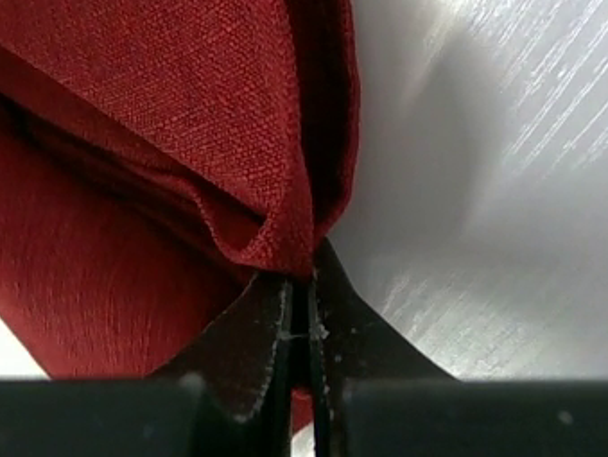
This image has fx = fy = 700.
> Depth estimate for point 555,350, please. Use meters. Reply in plain English.
The scene depth at point 555,350 is 0.133m.
> Depth estimate for point 517,20, please. Use meters. Reply in plain English.
The scene depth at point 517,20 is 0.112m.
> Depth estimate for point 436,289, please. Use meters. Reply in plain English.
The scene depth at point 436,289 is 0.143m.
> Depth estimate for point 255,230, please. Use meters. Reply in plain English.
The scene depth at point 255,230 is 0.141m.
> Depth estimate for point 101,162, please. Use meters. Reply in plain English.
The scene depth at point 101,162 is 0.172m.
> Depth estimate for point 304,314, please. Use meters. Reply in plain English.
The scene depth at point 304,314 is 0.106m.
> How far do you reckon point 562,214 is from point 101,162, in meters? Reply in plain English.
In the real scene, point 562,214 and point 101,162 are separated by 0.108m, point to point.
> Point 562,214 is how far from the camera, in meters? Reply in plain English.
The estimated depth of point 562,214 from the camera is 0.121m.
